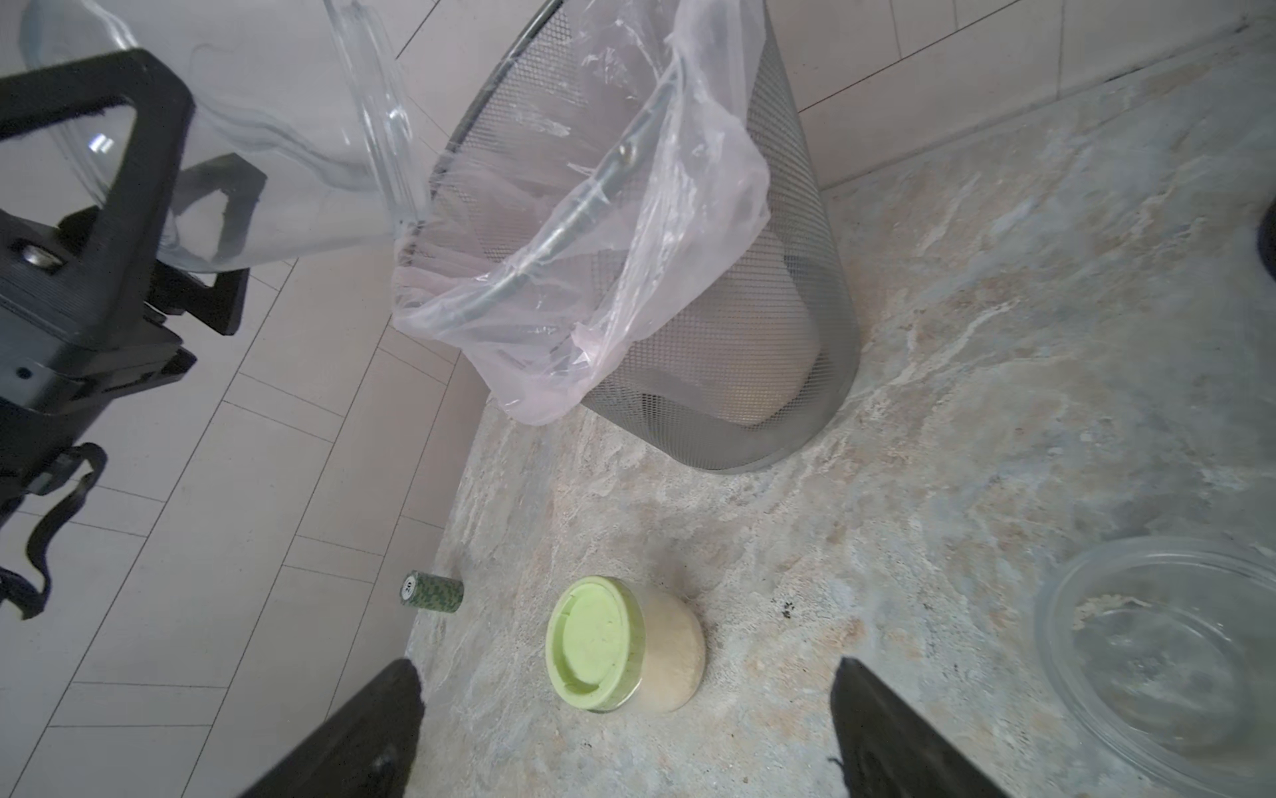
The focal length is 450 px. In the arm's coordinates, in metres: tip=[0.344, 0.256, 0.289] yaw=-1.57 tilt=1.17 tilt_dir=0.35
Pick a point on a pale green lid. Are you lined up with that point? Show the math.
Pale green lid: pixel (595, 636)
Spot straight below the gripper: (900, 719)
Error right in the picture ≈ -0.157 m
Error up in the picture ≈ 0.045 m
Picture right, in the arm's axes = (cos(yaw), sin(yaw)) = (cos(-1.57), sin(-1.57)) = (0.001, -1.000)
Picture up, in the arm's axes = (-sin(yaw), cos(yaw)) = (1.000, 0.001)
Move = error right × picture right + error up × picture up = -0.157 × (0.001, -1.000) + 0.045 × (1.000, 0.001) = (0.045, 0.157) m
New position = tip + move = (0.344, 0.256) + (0.045, 0.157) = (0.389, 0.413) m
Distance to move = √(0.045² + 0.157²) = 0.163 m
Lined up (within 0.02 m)? 0.163 ≥ 0.02, so no
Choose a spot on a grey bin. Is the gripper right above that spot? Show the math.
Grey bin: pixel (728, 389)
Spot straight below the gripper: (900, 719)
Error right in the picture ≈ -0.038 m
Error up in the picture ≈ 0.193 m
Picture right, in the arm's axes = (cos(yaw), sin(yaw)) = (cos(-1.57), sin(-1.57)) = (0.001, -1.000)
Picture up, in the arm's axes = (-sin(yaw), cos(yaw)) = (1.000, 0.001)
Move = error right × picture right + error up × picture up = -0.038 × (0.001, -1.000) + 0.193 × (1.000, 0.001) = (0.193, 0.038) m
New position = tip + move = (0.344, 0.256) + (0.193, 0.038) = (0.537, 0.294) m
Distance to move = √(0.193² + 0.038²) = 0.197 m
Lined up (within 0.02 m)? 0.197 ≥ 0.02, so no
